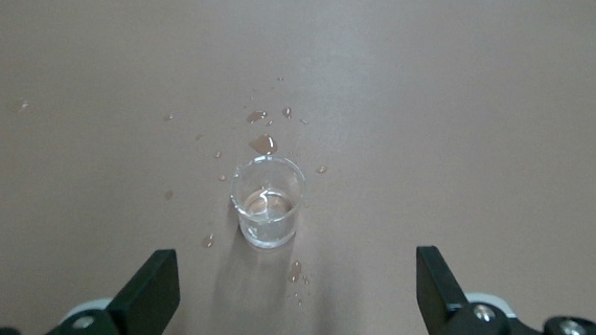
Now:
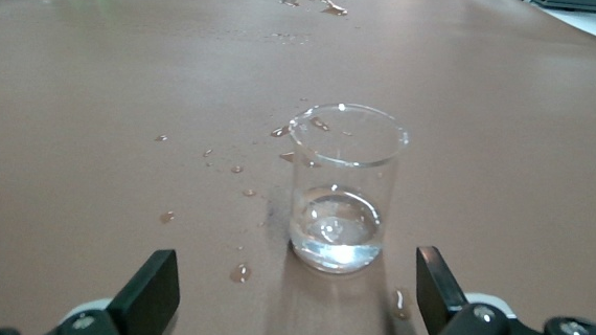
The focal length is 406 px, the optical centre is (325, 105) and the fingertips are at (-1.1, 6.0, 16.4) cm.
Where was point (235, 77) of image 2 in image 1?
[230, 45]
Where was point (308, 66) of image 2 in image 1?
[295, 32]
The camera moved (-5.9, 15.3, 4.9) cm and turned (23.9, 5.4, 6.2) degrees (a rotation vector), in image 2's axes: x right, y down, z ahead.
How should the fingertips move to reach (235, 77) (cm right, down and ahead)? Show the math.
Same point in image 1: (230, 45)
Lens distortion: small
Without the rotation = (230, 45) rotated by (-23.9, -5.4, -6.2) degrees = (188, 232)
Shift in y = 232 − 77 = 155 px
Pixels from centre = 232 − 105 = 127 px
Depth = (focal length × move down − pixels from centre × move ahead) / shift = (406 × 15.3 − 127 × 4.9) / 155 = (6211.8 − 622.3) / 155 = 5589.5 / 155 = 36.1 cm
Right of the camera = (x − centre x) × depth / focal length = (235 − 325) × 36.1 / 406 = -8.0 cm
Down from the camera = (y − centre y) × depth / focal length = (77 − 105) × 36.1 / 406 = -2.5 cm
From the fingertips = (right, down, depth) − fingertips = (-8.0, -2.5, 36.1) − (-1.1, 6.0, 16.4) = (-6.9, -8.5, 19.7) cm
If I closed now, would that point be between the fingertips? no
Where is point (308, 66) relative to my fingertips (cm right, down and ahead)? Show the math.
Same point in image 1: (295, 32)
Lens distortion: small
Without the rotation = (295, 32) rotated by (-23.9, -5.4, -6.2) degrees = (256, 210)
Shift in y = 210 − 66 = 144 px
Pixels from centre = 210 − 105 = 105 px
Depth = (focal length × move down − pixels from centre × move ahead) / shift = (406 × 15.3 − 105 × 4.9) / 144 = (6211.8 − 514.5) / 144 = 5697.3 / 144 = 39.6 cm
Right of the camera = (x − centre x) × depth / focal length = (308 − 325) × 39.6 / 406 = -1.7 cm
Down from the camera = (y − centre y) × depth / focal length = (66 − 105) × 39.6 / 406 = -3.8 cm
From the fingertips = (right, down, depth) − fingertips = (-1.7, -3.8, 39.6) − (-1.1, 6.0, 16.4) = (-0.6, -9.8, 23.2) cm
If I closed now, would that point be between the fingertips? no
